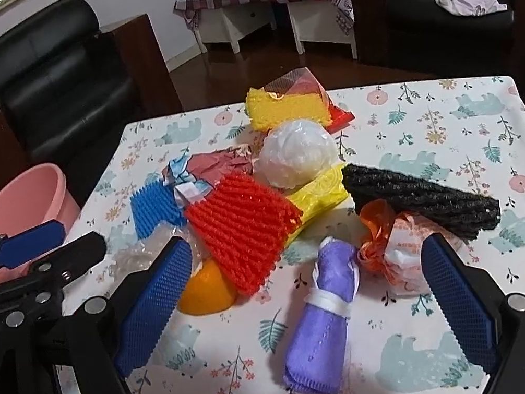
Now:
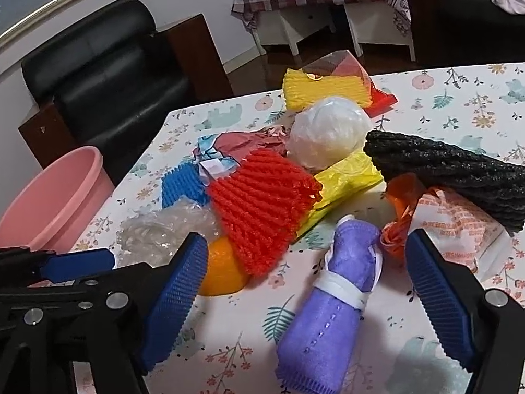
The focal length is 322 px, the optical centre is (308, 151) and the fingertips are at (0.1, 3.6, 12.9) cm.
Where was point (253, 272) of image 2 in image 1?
[245, 293]
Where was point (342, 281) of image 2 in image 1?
[332, 296]
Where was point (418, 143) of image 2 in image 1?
[391, 177]
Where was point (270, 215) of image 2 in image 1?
[257, 241]
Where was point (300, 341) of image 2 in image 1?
[304, 350]
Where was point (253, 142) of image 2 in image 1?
[222, 163]
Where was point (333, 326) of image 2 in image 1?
[329, 335]
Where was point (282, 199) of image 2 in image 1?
[268, 226]
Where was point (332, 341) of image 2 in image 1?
[329, 347]
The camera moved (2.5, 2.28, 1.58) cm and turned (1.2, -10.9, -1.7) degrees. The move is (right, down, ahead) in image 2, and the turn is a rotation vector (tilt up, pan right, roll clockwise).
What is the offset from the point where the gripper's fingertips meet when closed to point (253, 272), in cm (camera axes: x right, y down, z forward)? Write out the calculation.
In image 1: (245, 293)
Lens distortion: noticeable, but triangulation still works here
With the camera's turn undone = (245, 293) rotated by (-1.2, 10.9, 1.7) degrees = (303, 297)
Parallax in x = 303 - 253 = 50 px
Pixels from centre = 303 - 308 = -5 px
Depth = (focal length · move right - pixels from centre · move ahead) / parallax = (322 · 2.5 - (-5) · 1.58) / 50 = (805 - (-7.9)) / 50 = 812.9 / 50 = 16.3 cm
Right of the camera ≈ -3.0 cm
Down from the camera ≈ 6.5 cm
From the fingertips = (right, down, depth) - fingertips = (-3.0, 6.5, 16.3) - (0.1, 3.6, 12.9) = (-3.1, 2.9, 3.4) cm
If I closed now, would that point be between the fingertips? no
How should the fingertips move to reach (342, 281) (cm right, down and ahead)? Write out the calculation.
In image 1: (332, 296)
Lens distortion: noticeable, but triangulation still works here
With the camera's turn undone = (332, 296) rotated by (-1.2, 10.9, 1.7) degrees = (391, 311)
Parallax in x = 391 - 342 = 49 px
Pixels from centre = 391 - 308 = 83 px
Depth = (focal length · move right - pixels from centre · move ahead) / parallax = (322 · 2.5 - 83 · 1.58) / 49 = (805 - 131.14) / 49 = 673.86 / 49 = 13.8 cm
Right of the camera ≈ 1.6 cm
Down from the camera ≈ 5.9 cm
From the fingertips = (right, down, depth) - fingertips = (1.6, 5.9, 13.8) - (0.1, 3.6, 12.9) = (1.5, 2.3, 0.9) cm
If I closed now, would that point be between the fingertips? no
